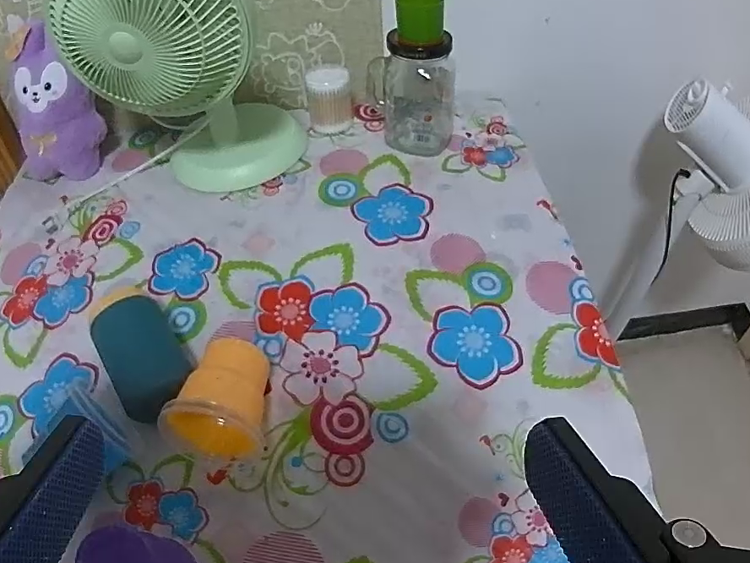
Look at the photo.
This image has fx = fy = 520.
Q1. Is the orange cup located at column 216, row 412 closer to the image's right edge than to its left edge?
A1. no

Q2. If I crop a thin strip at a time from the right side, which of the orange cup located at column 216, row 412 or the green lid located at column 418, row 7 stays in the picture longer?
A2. the orange cup

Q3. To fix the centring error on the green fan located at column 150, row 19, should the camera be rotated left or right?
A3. left

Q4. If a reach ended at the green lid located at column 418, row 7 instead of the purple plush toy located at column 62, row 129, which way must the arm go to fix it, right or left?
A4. left

